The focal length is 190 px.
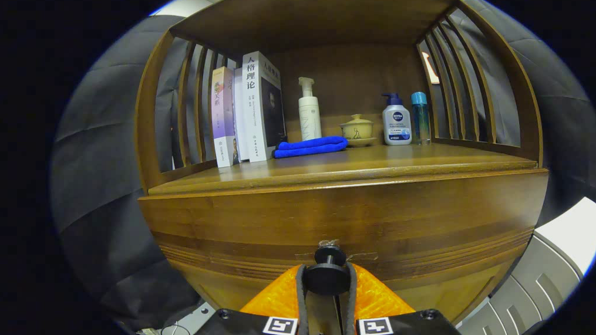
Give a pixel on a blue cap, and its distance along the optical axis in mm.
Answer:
(418, 98), 335 mm

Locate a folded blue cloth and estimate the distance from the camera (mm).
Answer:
[310, 146], 346 mm

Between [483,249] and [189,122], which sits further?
[189,122]

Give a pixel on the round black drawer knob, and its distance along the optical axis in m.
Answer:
[327,275], 0.115 m

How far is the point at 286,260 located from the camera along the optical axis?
6.43 inches

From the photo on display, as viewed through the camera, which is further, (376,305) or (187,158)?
(187,158)

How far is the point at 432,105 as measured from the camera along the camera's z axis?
15.26 inches

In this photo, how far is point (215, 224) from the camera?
0.179 metres

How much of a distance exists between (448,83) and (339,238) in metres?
0.446

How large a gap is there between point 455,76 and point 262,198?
0.440 m

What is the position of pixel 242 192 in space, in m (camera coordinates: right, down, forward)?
(-0.050, 0.024, 0.165)

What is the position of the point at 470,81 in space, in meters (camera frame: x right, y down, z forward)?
(0.291, -0.202, 0.204)

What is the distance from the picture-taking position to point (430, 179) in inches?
4.78

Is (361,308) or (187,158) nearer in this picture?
(361,308)

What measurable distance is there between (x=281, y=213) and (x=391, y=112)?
0.344 meters

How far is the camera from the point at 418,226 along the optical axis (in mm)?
128

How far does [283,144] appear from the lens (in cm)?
35.6

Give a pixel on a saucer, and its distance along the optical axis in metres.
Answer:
(359, 142), 0.383 metres

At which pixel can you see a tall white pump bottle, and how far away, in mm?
(309,111), 386 mm

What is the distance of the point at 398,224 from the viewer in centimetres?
13.3

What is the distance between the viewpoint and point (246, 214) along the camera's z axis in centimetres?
16.5

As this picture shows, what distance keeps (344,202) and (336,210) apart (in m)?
0.011
